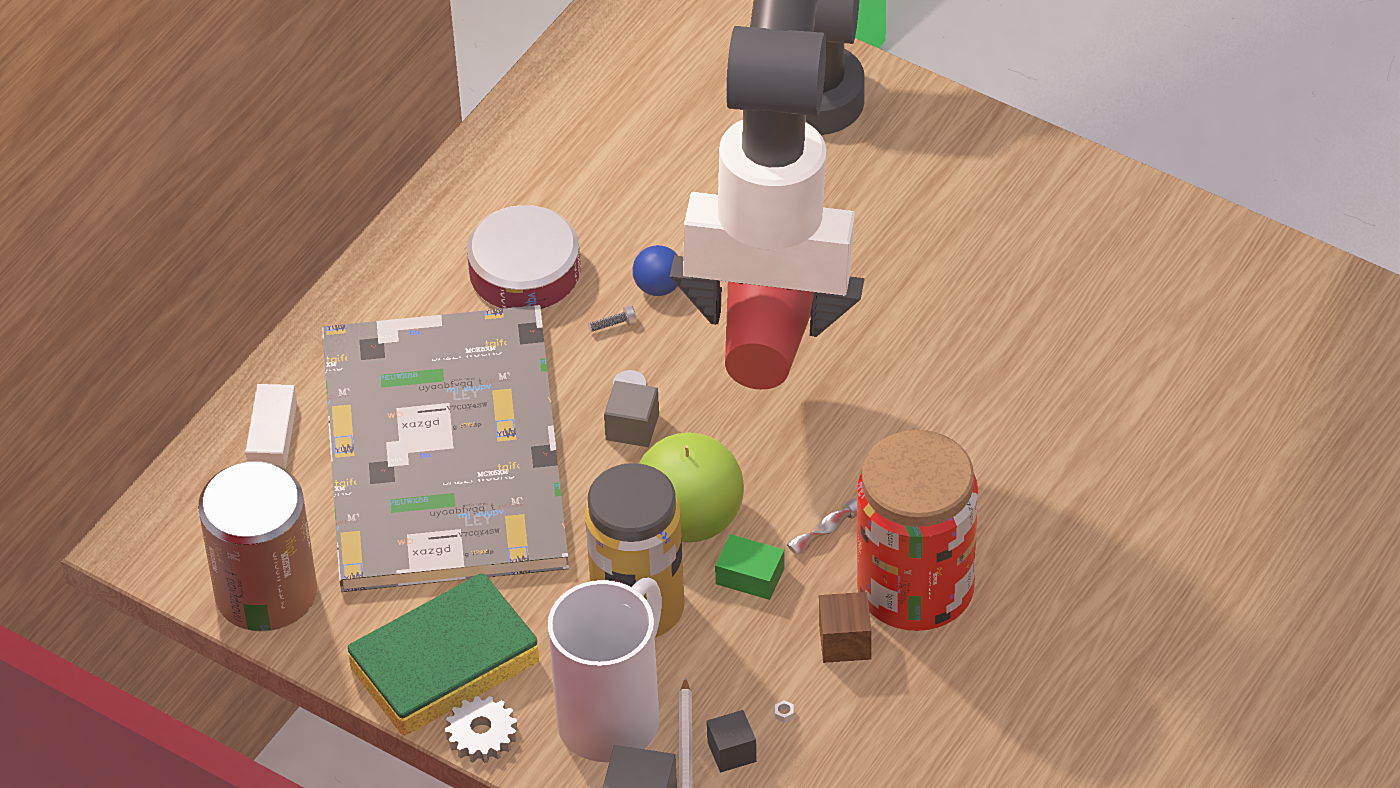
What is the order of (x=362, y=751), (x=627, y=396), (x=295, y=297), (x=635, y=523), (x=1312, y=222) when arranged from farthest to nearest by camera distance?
(x=1312, y=222)
(x=362, y=751)
(x=295, y=297)
(x=627, y=396)
(x=635, y=523)

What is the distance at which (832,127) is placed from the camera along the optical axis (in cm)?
340.4

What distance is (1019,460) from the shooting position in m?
3.20

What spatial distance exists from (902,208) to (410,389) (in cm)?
41.5

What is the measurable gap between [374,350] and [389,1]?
516mm

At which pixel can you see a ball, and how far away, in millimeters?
(654, 270), 3283 millimeters

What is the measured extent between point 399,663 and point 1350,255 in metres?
0.81

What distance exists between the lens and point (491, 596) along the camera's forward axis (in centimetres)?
309.8

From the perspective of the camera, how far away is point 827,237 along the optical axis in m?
3.07

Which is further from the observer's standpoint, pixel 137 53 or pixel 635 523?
pixel 137 53

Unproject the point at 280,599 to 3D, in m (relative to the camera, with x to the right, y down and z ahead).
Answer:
(-0.297, 0.146, 3.090)

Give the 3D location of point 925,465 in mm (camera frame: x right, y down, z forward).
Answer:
(157, 50, 3027)

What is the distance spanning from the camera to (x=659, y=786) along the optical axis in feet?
9.75

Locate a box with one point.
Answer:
(271,424)

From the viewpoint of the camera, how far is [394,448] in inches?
126.12

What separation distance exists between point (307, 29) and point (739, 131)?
646 mm

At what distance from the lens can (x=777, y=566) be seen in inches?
122.78

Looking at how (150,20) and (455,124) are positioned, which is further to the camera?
(455,124)

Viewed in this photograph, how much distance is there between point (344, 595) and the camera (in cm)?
313.7
